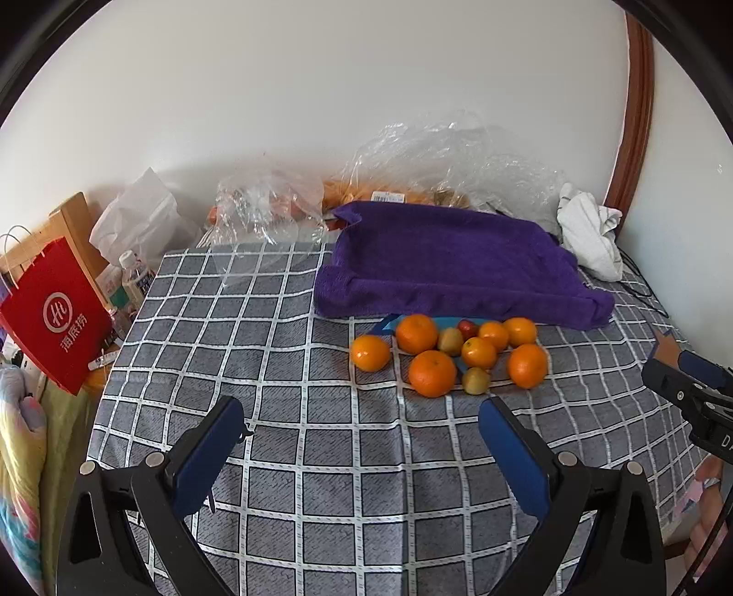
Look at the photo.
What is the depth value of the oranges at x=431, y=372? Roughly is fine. ~22 centimeters.
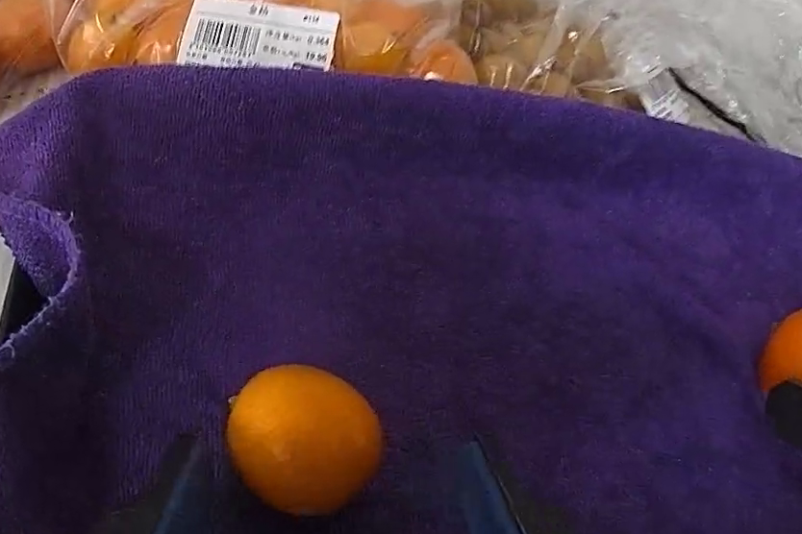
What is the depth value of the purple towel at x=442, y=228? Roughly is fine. ~19 centimeters.
